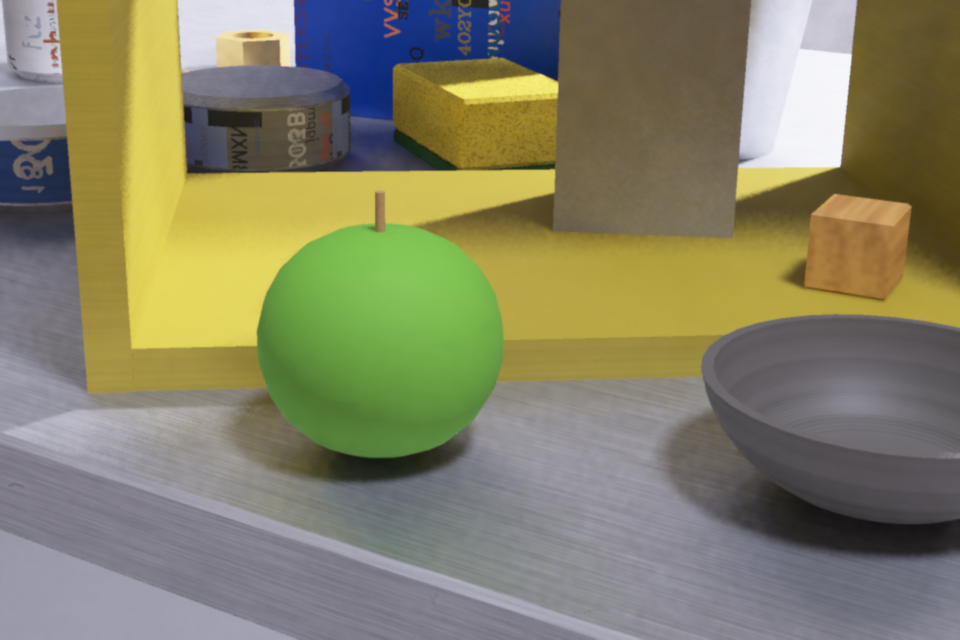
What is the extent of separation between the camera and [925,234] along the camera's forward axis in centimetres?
53.2

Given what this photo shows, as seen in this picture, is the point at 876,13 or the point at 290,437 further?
the point at 876,13

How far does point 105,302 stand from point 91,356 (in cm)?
1.7

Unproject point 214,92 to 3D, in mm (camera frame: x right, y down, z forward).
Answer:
(-115, -98, 640)

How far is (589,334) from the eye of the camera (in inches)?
16.93

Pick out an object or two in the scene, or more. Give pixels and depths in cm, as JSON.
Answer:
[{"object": "bowl", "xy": [850, 402], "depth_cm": 39.6}, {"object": "nut", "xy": [253, 48], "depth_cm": 85.7}]

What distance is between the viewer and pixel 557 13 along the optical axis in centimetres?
70.2

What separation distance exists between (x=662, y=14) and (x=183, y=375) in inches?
8.04

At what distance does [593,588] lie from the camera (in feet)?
1.049

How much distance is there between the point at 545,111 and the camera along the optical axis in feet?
2.096

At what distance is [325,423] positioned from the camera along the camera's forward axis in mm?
357

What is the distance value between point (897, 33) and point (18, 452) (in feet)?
1.175

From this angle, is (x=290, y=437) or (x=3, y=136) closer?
(x=290, y=437)

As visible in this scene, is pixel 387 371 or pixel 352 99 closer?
pixel 387 371

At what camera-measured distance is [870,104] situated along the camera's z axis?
1.935 feet

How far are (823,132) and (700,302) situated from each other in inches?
12.54

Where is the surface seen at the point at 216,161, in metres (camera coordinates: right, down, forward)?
(-0.113, -0.068, 0.638)

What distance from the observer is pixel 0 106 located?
60.7 cm
